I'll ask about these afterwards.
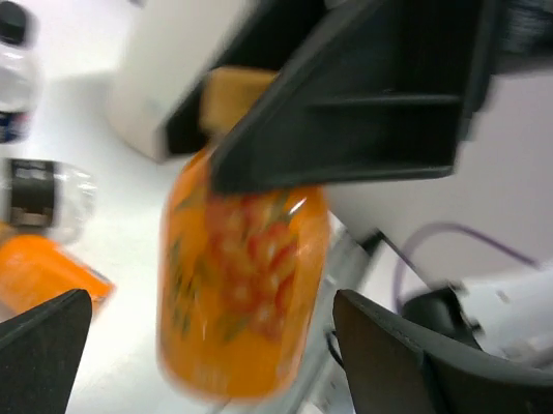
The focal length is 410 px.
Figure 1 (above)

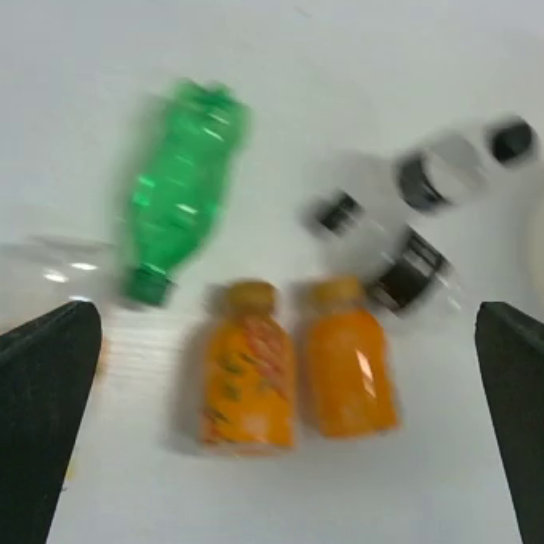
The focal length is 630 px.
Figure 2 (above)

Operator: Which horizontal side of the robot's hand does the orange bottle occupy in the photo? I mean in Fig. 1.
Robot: left
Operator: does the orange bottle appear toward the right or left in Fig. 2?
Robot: right
